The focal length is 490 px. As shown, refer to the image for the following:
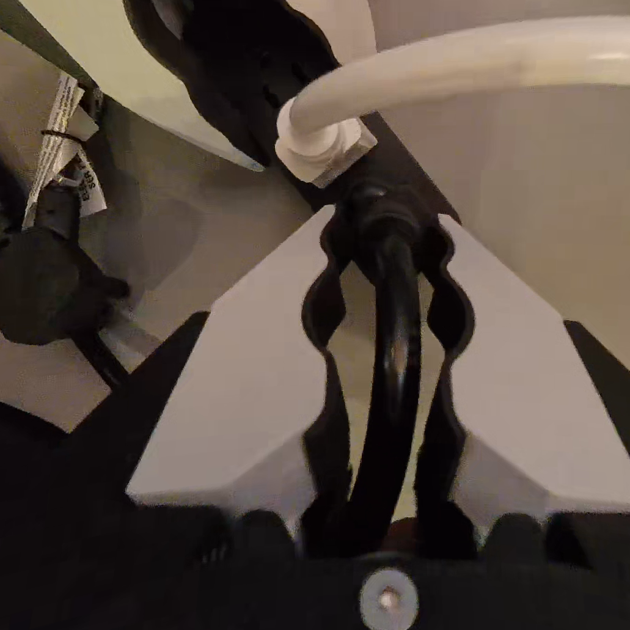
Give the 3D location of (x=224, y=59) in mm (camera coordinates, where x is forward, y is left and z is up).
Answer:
(168, 30, 90)

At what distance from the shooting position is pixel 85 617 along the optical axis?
0.195ft

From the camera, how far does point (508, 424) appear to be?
0.072 metres

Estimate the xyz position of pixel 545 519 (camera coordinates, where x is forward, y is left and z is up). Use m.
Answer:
(0.062, -0.030, -0.025)

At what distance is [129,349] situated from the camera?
23.0cm

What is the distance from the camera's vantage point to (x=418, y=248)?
0.113 metres

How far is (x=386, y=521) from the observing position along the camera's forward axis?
0.097m

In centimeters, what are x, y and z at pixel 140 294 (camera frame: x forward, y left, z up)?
(22.3, 7.1, 1.2)

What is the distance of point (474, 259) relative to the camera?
10.4 cm

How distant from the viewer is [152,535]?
6.6 centimetres

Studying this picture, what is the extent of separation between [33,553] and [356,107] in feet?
0.246

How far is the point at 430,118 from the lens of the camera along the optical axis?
17.4 cm

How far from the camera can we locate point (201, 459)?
7.3cm

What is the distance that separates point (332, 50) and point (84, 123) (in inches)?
4.16
